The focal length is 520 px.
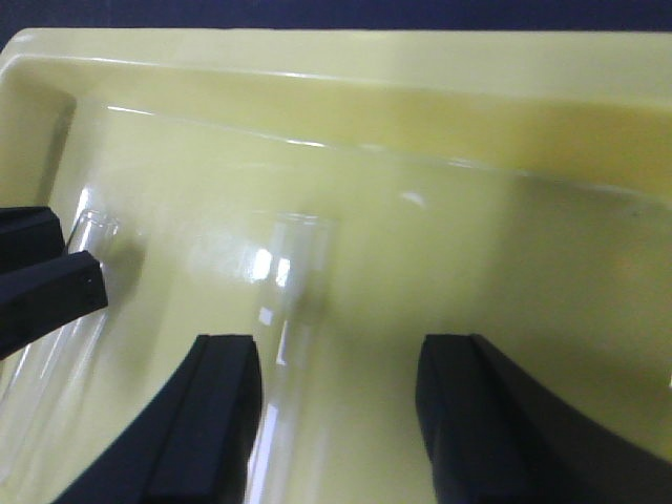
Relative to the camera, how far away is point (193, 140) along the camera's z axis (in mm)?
208

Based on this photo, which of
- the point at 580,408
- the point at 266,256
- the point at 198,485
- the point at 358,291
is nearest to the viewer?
the point at 198,485

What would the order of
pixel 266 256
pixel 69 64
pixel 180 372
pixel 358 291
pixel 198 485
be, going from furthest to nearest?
1. pixel 69 64
2. pixel 266 256
3. pixel 358 291
4. pixel 180 372
5. pixel 198 485

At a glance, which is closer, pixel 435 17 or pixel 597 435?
pixel 597 435

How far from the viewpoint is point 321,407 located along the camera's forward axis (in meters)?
0.156

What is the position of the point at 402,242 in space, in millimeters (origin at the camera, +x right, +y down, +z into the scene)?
(20, 2, 151)

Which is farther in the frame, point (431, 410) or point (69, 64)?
point (69, 64)

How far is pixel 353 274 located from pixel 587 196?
0.221ft

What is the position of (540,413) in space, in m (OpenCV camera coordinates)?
(0.031, 0.027, 0.078)

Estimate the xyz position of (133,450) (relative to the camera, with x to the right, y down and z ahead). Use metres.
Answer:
(-0.028, 0.031, 0.074)

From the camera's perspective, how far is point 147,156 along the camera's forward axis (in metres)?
0.223

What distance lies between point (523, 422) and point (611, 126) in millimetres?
63

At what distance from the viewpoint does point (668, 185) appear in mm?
113

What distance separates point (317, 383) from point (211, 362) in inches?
2.67

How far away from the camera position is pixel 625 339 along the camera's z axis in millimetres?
117

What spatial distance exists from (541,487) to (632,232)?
0.252 ft

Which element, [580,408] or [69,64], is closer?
[580,408]

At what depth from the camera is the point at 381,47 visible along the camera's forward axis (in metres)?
0.126

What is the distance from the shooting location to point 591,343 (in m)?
0.121

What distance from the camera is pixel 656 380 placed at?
4.45 inches

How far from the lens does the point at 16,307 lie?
16.9cm

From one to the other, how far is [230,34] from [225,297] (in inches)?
3.47

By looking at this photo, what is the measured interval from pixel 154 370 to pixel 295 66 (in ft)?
0.423
